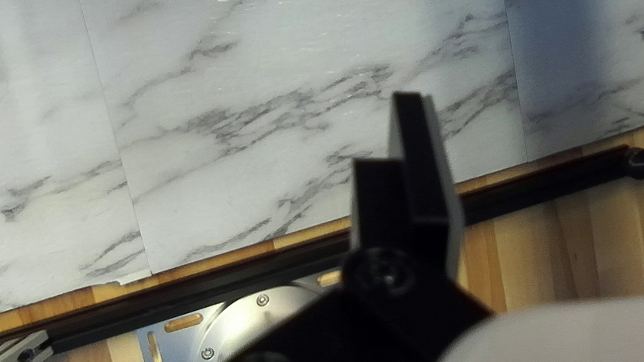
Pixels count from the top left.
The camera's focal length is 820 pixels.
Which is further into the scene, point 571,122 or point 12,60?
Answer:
Point 571,122
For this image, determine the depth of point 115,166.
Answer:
56.2 centimetres
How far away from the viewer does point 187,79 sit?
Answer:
56.1 centimetres
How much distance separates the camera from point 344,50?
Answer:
58.9 centimetres
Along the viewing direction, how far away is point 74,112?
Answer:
54.4 centimetres
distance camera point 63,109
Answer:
54.2 centimetres
